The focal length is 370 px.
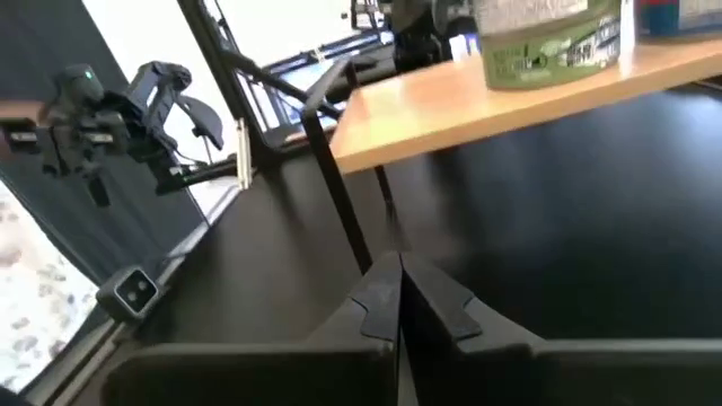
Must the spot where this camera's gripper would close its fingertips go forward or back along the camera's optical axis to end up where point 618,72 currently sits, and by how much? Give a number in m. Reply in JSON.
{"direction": "forward", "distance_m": 0.094}

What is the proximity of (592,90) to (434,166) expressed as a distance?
0.333 meters

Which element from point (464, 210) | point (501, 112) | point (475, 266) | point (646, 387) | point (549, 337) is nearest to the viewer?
point (646, 387)

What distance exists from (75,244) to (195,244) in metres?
1.974

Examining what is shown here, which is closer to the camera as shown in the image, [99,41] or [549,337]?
[549,337]

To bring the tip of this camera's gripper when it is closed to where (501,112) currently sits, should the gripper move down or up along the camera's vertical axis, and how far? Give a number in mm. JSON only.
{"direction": "up", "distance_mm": 69}

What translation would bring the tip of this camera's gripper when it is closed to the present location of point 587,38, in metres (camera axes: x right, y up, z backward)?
(0.115, 0.112, -0.098)

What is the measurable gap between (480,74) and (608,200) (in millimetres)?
176

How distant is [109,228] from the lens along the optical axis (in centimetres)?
213.8

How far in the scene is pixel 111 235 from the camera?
84.36 inches

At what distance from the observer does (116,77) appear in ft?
7.129

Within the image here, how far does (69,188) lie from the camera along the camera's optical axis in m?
1.959

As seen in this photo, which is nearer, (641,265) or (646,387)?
(646,387)

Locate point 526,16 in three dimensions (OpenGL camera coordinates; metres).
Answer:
(0.091, 0.107, -0.208)

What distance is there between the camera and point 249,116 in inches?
28.91

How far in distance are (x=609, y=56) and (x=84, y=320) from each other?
2490 millimetres

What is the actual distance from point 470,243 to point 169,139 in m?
0.736

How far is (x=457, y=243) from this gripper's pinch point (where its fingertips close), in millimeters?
258

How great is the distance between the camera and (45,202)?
6.136 ft

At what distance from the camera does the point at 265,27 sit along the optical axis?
2997 mm

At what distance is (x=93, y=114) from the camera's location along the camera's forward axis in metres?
0.659

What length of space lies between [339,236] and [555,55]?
290mm

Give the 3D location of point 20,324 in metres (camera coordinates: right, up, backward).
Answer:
(-1.569, -0.548, -1.644)

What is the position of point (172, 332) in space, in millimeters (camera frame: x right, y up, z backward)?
(-198, -130, -368)

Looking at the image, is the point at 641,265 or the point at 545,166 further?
the point at 545,166

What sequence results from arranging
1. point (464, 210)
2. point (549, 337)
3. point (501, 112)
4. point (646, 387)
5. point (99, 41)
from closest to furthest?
point (646, 387), point (501, 112), point (549, 337), point (464, 210), point (99, 41)

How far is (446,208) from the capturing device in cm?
41.7
